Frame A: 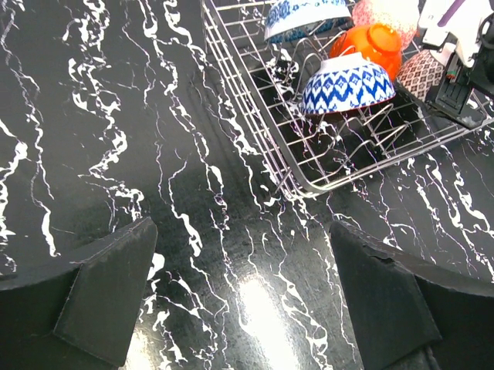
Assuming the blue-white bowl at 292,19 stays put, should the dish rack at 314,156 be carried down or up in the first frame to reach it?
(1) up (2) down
1
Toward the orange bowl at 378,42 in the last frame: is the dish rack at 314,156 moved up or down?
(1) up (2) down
1
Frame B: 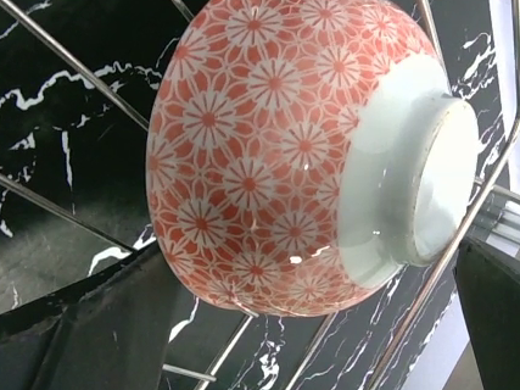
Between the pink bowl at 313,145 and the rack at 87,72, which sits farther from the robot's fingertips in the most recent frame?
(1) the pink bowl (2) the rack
2
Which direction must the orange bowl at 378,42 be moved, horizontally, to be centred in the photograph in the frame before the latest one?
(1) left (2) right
1
